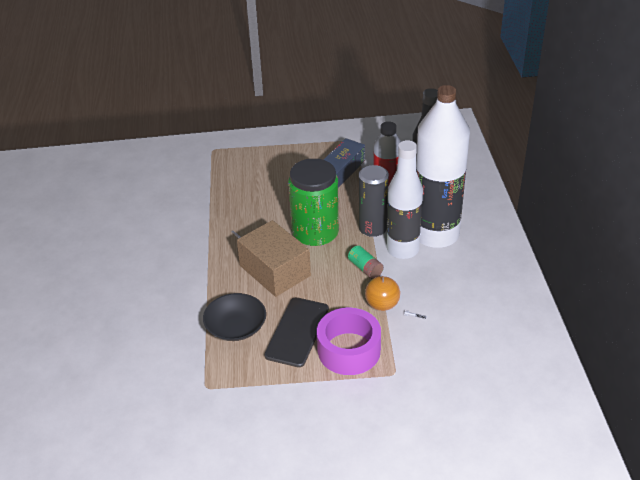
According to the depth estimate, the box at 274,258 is 1.6 m from the camera.
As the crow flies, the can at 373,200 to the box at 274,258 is 0.2 m.
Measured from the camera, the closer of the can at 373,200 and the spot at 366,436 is the spot at 366,436.
